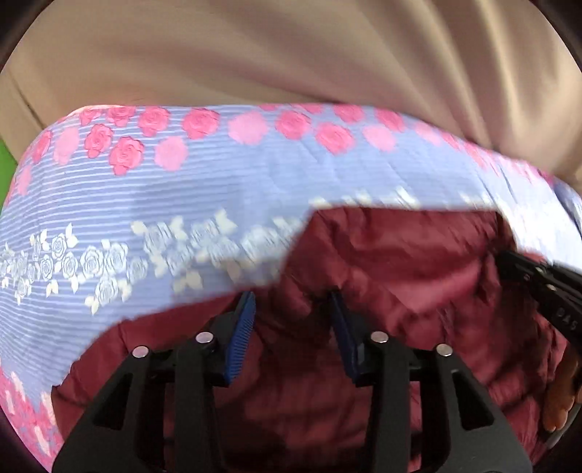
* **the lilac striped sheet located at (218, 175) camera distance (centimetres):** 15.2
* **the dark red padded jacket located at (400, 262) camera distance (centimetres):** 11.6
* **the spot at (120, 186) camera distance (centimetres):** 13.3
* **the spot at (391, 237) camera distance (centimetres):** 11.9
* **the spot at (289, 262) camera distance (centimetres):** 12.0
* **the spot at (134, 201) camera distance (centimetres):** 13.4
